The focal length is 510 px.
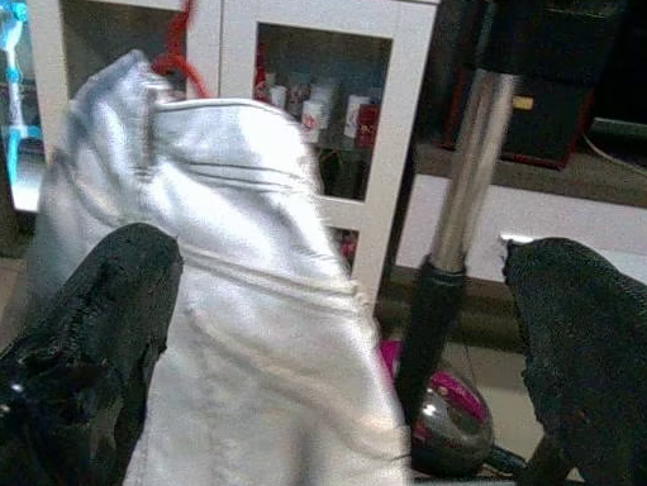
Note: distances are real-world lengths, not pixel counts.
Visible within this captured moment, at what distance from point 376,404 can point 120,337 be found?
121 mm

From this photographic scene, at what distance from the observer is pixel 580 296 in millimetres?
80

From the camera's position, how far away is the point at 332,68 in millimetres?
937

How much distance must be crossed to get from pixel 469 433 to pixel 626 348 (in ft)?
3.798

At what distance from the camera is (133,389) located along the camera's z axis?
0.248ft

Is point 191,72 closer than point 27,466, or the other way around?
point 27,466

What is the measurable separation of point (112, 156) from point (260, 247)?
0.469 feet

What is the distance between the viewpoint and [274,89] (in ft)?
3.228

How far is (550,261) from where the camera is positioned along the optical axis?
90 millimetres

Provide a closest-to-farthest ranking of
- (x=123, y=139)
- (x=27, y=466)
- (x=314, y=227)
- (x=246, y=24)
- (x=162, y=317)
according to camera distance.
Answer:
(x=27, y=466)
(x=162, y=317)
(x=314, y=227)
(x=123, y=139)
(x=246, y=24)

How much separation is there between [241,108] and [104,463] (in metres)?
0.157

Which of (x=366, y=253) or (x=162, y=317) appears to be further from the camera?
(x=366, y=253)

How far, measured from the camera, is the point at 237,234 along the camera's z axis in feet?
0.663

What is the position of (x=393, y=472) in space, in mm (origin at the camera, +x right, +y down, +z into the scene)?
(23, 78, 178)

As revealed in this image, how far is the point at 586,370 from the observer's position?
0.079 m

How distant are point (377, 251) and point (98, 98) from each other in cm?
83.1

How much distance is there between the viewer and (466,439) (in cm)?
110.7

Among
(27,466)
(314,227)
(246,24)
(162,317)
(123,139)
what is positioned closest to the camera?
(27,466)

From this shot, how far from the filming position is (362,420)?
0.179 metres

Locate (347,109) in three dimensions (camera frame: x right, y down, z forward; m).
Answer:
(0.047, -0.263, 1.001)

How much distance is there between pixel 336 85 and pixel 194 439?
0.819m

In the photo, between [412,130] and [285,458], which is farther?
[412,130]

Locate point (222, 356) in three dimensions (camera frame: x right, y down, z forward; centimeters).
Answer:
(-4.3, 4.7, 21.7)
